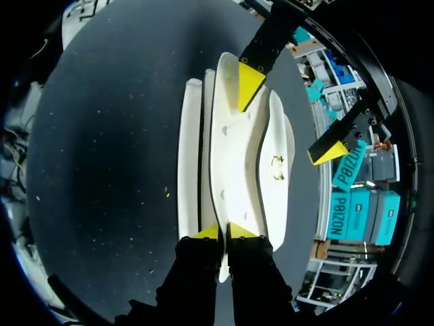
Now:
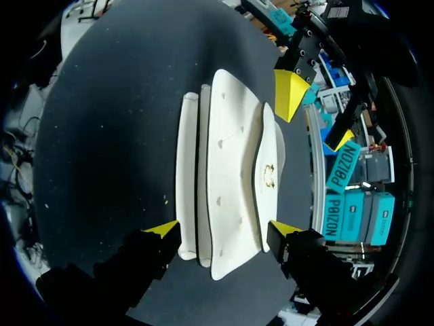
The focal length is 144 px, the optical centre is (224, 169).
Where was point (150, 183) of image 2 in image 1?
[150, 174]
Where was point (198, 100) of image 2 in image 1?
[202, 86]
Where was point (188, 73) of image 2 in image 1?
[192, 60]
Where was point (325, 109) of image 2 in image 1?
[330, 106]
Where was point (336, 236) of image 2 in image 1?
[341, 235]
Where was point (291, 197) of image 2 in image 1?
[299, 194]
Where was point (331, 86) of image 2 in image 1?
[335, 83]
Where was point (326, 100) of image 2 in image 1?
[331, 97]
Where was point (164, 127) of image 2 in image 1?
[166, 113]
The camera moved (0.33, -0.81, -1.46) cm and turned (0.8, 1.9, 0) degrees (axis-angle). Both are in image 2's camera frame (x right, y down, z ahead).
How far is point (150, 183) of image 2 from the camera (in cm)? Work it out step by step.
Same point in image 1: (150, 174)
Lens distortion: too large to triangulate
Estimated depth ≈ 12.8 cm
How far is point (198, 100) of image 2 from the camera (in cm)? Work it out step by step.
Same point in image 1: (202, 86)
Lens distortion: too large to triangulate
Estimated depth ≈ 16.8 cm
